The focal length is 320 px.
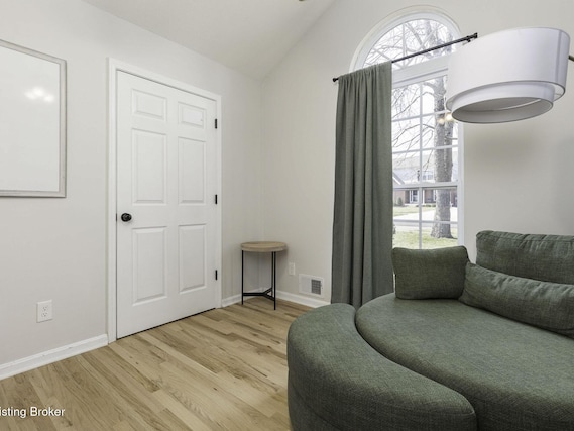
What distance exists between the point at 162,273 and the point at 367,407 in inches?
84.2

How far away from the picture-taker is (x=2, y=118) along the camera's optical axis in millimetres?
1825

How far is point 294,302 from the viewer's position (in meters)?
3.37

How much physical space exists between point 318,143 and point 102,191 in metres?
1.98

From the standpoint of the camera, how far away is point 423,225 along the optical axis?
2.74m

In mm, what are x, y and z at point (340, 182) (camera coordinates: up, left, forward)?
(305, -486, 2911)

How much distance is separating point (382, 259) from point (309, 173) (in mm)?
1154

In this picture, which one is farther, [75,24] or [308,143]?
[308,143]

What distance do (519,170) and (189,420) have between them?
2502mm

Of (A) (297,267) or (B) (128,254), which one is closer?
(B) (128,254)

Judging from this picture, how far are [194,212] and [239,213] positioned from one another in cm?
59

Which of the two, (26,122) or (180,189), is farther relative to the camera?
(180,189)

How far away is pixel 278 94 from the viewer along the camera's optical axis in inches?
137

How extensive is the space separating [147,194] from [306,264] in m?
1.69

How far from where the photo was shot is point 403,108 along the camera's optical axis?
2850mm

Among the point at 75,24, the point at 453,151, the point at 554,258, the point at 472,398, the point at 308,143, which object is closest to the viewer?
the point at 472,398

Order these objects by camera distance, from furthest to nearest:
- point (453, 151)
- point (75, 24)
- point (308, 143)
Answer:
point (308, 143) → point (453, 151) → point (75, 24)

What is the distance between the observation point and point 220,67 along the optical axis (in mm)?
3184

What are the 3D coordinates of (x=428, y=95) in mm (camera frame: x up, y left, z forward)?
(1006, -1179, 2692)

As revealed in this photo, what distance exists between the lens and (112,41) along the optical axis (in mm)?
2338

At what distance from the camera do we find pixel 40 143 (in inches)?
78.1

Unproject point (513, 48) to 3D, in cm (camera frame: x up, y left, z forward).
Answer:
(63, -85, 122)

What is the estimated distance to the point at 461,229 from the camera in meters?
2.48
